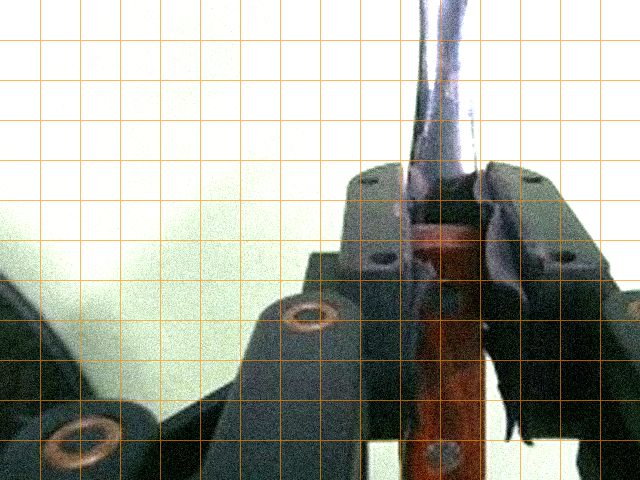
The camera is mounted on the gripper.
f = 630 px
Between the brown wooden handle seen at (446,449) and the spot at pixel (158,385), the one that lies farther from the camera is the spot at pixel (158,385).
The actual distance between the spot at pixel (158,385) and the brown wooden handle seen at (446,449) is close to 8.5 cm.
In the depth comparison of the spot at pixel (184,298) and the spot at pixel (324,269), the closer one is the spot at pixel (324,269).
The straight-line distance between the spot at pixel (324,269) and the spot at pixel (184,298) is 7.9 cm.
